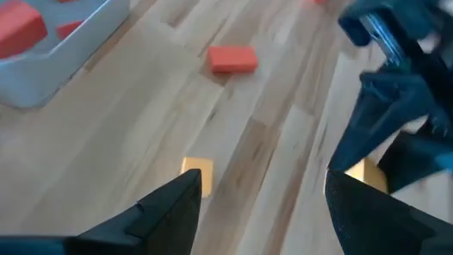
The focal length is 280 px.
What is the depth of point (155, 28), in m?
0.34
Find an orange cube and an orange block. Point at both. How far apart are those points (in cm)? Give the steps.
Orange cube: pixel (65, 28), depth ~ 26.6 cm
Orange block: pixel (232, 59), depth ~ 34.6 cm
Gap across the image ~ 15.8 cm
Depth gap = 34.6 - 26.6 = 8.0 cm
Distance = sqrt(gap across the image**2 + depth gap**2) = sqrt(15.8**2 + 8.0**2) = 17.7 cm
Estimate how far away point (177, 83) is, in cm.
32.2
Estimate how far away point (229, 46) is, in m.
0.37
